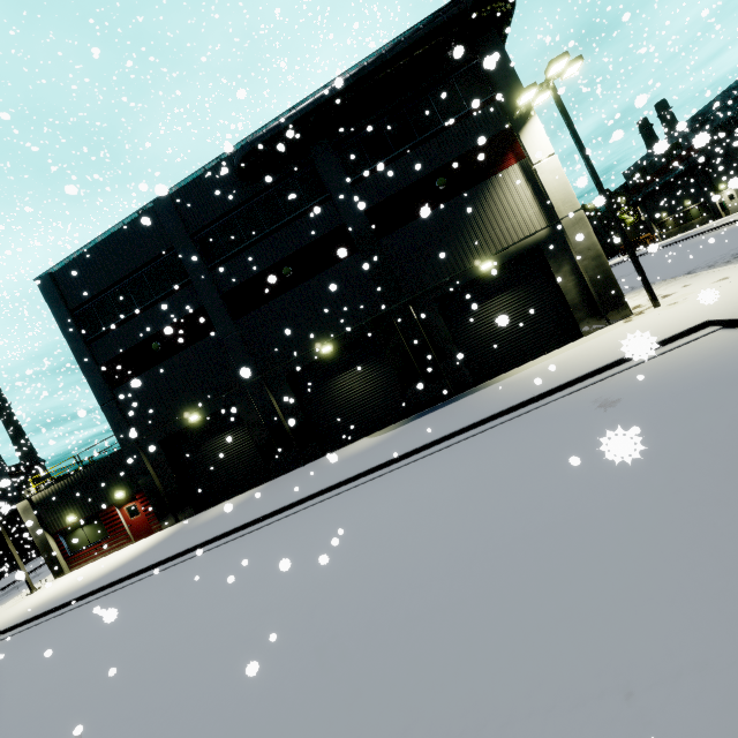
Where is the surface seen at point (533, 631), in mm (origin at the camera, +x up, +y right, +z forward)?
(-2844, 1781, 4000)

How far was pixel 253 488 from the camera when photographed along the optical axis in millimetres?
19328

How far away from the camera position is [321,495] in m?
12.5

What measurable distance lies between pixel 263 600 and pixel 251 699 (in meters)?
2.63

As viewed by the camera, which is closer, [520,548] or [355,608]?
[520,548]

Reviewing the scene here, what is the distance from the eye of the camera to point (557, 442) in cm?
810

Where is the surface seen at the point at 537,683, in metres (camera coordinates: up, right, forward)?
(-2.97, 1.59, 3.48)

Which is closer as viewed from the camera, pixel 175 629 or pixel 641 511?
pixel 641 511

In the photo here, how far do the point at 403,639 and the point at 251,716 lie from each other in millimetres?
2178

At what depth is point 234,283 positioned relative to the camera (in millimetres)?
18047

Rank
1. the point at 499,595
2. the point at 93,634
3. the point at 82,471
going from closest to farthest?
the point at 499,595 < the point at 93,634 < the point at 82,471

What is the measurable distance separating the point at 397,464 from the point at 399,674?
7.60 metres

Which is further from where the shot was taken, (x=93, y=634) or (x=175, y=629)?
(x=93, y=634)

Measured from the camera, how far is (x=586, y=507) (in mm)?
5547

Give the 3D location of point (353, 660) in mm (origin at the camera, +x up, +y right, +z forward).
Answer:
(-3831, -205, 4855)

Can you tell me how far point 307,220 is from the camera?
17.2m

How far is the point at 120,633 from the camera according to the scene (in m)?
9.57

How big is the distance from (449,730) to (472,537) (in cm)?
297

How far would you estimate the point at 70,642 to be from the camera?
10688 mm

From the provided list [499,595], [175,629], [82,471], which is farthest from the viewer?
[82,471]

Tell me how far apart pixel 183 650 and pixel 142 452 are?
15.1 meters

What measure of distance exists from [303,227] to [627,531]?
1653 centimetres

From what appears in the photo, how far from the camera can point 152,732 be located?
17.6 feet
